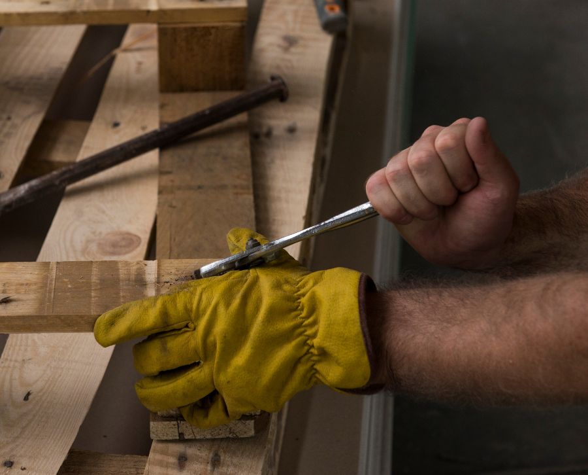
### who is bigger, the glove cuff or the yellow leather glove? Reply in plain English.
the yellow leather glove

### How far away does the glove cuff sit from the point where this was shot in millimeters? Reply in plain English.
The depth is 902 millimetres.

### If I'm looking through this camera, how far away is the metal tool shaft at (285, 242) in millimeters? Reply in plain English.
Approximately 976 millimetres.

